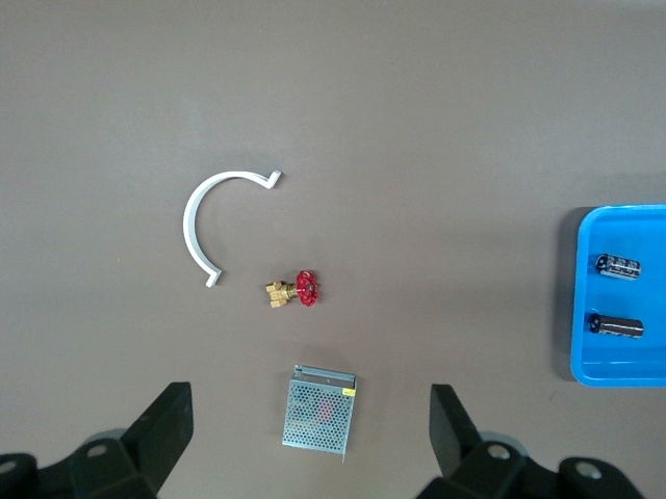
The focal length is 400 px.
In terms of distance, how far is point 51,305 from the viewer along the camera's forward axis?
0.642 metres

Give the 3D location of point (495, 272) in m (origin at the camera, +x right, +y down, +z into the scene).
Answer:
(0.237, 0.028, 0.597)

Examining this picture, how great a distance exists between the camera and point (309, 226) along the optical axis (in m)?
0.601

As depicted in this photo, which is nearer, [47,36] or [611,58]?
[611,58]

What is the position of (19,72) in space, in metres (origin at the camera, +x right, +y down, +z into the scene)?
(-0.466, -0.267, 0.589)

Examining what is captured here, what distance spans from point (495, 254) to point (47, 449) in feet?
2.639

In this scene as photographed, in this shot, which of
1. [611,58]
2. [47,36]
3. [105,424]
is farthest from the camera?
[105,424]

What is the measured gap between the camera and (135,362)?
2.131 ft

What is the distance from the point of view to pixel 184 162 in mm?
597

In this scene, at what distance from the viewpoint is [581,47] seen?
1.784ft

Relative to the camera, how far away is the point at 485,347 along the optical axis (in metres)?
0.615

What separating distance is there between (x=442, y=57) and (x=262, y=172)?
11.79 inches

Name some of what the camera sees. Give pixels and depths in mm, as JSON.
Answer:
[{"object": "tray", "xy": [623, 370], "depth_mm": 594}]

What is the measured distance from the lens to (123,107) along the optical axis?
589 millimetres

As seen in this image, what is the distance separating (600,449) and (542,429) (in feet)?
0.317

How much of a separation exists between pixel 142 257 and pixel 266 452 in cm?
37.5

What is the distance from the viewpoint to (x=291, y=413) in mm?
615

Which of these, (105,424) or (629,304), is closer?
(629,304)
